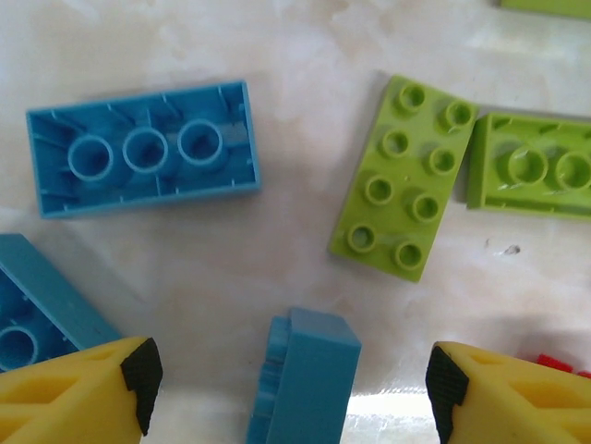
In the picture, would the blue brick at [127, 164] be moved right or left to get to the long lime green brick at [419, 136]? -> right
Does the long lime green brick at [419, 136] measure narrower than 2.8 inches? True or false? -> True.
